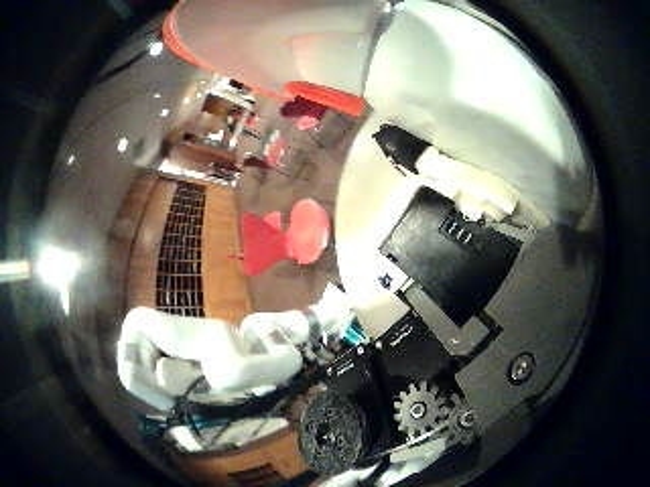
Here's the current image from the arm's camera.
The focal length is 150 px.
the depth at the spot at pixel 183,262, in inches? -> 84.1 in.
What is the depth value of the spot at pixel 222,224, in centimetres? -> 316.0 cm.
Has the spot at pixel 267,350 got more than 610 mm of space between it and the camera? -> No.
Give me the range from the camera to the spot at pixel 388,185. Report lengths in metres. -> 0.372 m.
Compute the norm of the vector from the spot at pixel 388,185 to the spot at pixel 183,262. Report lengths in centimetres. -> 322.9 cm.
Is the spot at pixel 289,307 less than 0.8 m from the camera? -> No.
